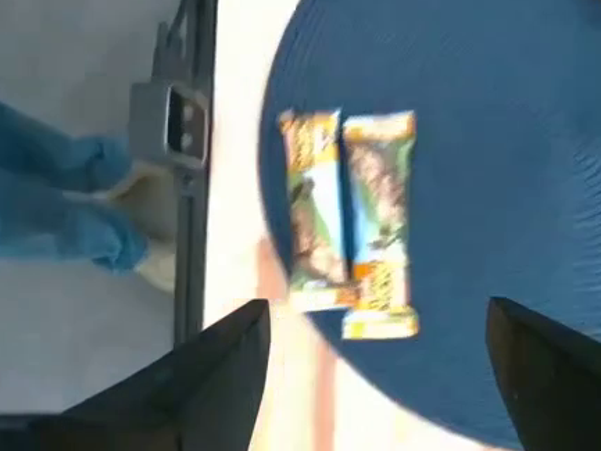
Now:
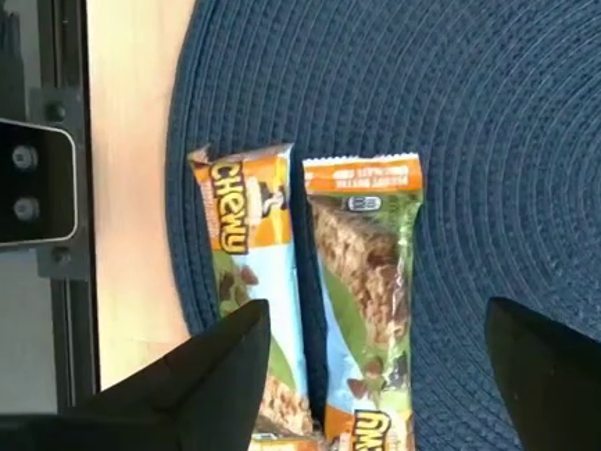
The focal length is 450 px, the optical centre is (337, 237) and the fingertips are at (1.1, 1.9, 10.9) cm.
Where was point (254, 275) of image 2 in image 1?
[315, 182]
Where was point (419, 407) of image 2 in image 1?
[411, 262]
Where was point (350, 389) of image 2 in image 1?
[368, 248]
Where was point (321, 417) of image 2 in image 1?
[351, 270]
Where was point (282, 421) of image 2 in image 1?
[327, 272]
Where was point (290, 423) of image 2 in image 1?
[332, 274]
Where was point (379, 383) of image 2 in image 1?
[386, 242]
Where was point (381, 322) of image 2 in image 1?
[388, 207]
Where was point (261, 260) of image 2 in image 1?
[319, 173]
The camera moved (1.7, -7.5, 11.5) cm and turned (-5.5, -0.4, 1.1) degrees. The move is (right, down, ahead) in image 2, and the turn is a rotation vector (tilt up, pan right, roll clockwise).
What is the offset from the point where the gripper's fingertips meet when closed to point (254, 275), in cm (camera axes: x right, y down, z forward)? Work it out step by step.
Same point in image 1: (315, 182)
Lens distortion: small
Without the rotation = (315, 182) rotated by (5.5, 0.4, -1.1) degrees = (316, 138)
Parallax in y = 138 - 275 = -137 px
Pixels from centre = 138 - 237 = -99 px
Depth = (focal length * move down - pixels from centre * move ahead) / parallax = (450 * (-7.5) - (-99) * 11.5) / (-137) = (-3375 - (-1138.5)) / (-137) = -2236.5 / (-137) = 16.3 cm
Right of the camera = (x - centre x) * depth / focal length = (254 - 337) * 16.3 / 450 = -3.0 cm
Down from the camera = (y - centre y) * depth / focal length = (275 - 237) * 16.3 / 450 = 1.4 cm
Offset = (right, down, depth) - fingertips = (-3.0, 1.4, 16.3) - (1.1, 1.9, 10.9) = (-4.1, -0.5, 5.4) cm
Between the fingers? no
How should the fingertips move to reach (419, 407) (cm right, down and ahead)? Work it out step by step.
Same point in image 1: (411, 262)
Lens distortion: small
Without the rotation = (411, 262) rotated by (5.5, 0.4, -1.1) degrees = (414, 217)
Parallax in y = 217 - 407 = -190 px
Pixels from centre = 217 - 237 = -20 px
Depth = (focal length * move down - pixels from centre * move ahead) / parallax = (450 * (-7.5) - (-20) * 11.5) / (-190) = (-3375 - (-230)) / (-190) = -3145 / (-190) = 16.6 cm
Right of the camera = (x - centre x) * depth / focal length = (419 - 337) * 16.6 / 450 = 3.0 cm
Down from the camera = (y - centre y) * depth / focal length = (407 - 237) * 16.6 / 450 = 6.3 cm
Offset = (right, down, depth) - fingertips = (3.0, 6.3, 16.6) - (1.1, 1.9, 10.9) = (1.9, 4.4, 5.7) cm
Between the fingers? no
